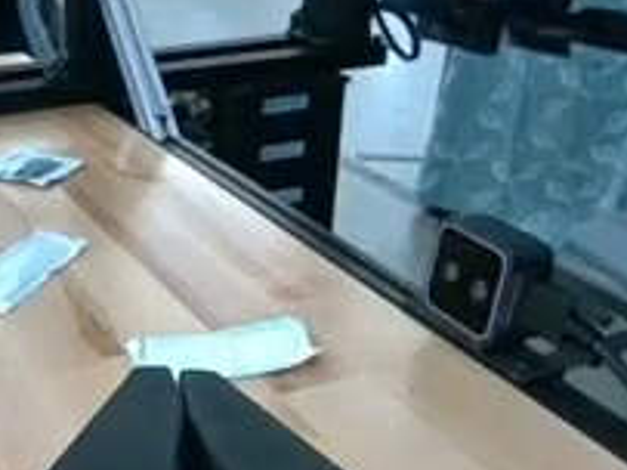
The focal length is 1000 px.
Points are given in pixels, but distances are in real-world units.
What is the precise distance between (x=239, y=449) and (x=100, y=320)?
1.321 ft

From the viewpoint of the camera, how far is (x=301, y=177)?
0.966 meters

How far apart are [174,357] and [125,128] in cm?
33.5

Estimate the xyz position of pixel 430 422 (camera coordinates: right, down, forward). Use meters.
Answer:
(0.045, 0.076, 0.425)

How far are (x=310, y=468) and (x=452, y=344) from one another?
1.332 ft

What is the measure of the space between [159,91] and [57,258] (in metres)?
0.252

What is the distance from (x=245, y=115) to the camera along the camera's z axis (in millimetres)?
911

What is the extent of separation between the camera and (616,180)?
8.433ft

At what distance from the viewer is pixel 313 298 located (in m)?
0.514

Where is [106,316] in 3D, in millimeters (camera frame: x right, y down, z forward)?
(-101, 40, 479)

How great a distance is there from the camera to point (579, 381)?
46.3 cm

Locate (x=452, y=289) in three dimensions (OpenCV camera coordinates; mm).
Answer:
(60, 25, 479)

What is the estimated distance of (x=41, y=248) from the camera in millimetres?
543

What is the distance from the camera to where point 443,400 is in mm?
440

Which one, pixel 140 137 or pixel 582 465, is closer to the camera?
pixel 582 465

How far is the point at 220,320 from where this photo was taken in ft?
1.596

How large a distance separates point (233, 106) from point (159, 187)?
0.278 metres

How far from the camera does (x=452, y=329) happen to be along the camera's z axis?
0.484 meters

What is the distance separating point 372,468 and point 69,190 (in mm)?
314
